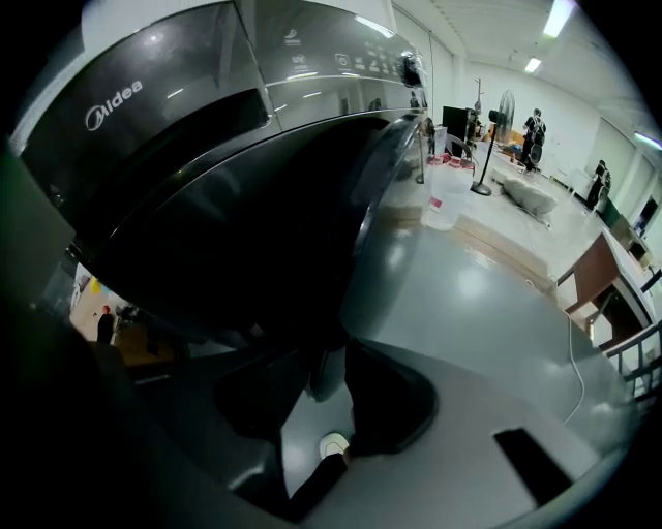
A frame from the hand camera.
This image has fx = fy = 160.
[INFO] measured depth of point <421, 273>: 78.6 centimeters.
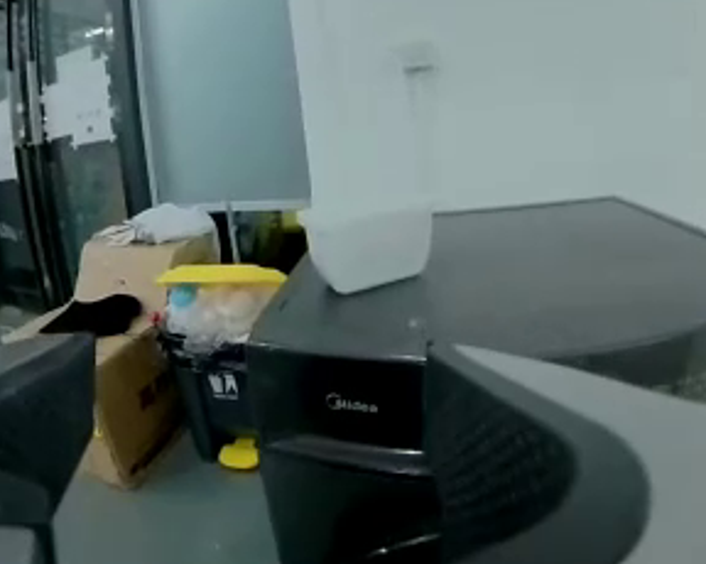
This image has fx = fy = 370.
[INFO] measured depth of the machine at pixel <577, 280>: 42.0 centimeters.
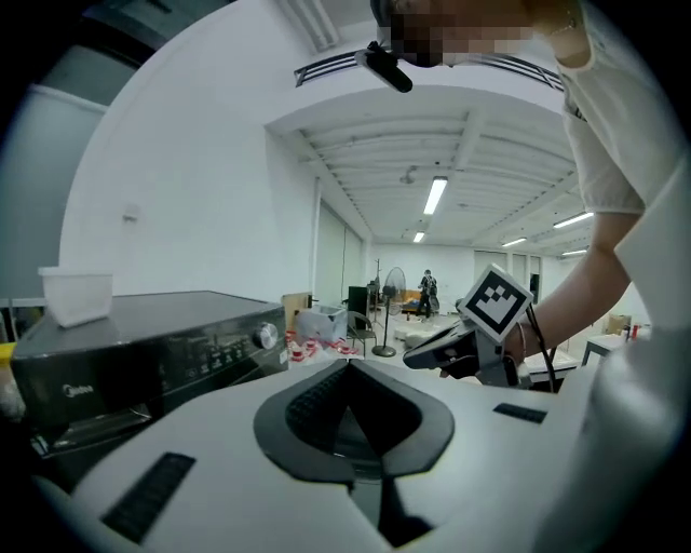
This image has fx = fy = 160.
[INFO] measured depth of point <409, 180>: 194.2 centimeters.
